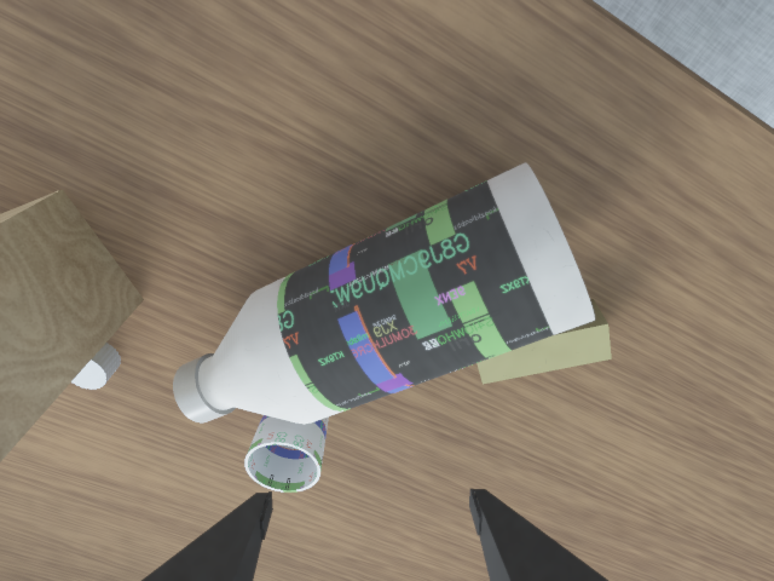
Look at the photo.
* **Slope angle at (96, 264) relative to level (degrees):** 90 deg
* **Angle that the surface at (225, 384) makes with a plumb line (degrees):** 52 deg
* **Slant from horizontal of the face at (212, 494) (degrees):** 0 deg
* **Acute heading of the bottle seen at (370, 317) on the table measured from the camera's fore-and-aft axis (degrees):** 57 deg
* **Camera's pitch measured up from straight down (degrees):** 32 deg
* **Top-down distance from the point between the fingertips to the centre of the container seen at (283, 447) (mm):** 70 mm
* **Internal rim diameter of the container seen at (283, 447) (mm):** 35 mm
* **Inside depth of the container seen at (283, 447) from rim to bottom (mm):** 40 mm
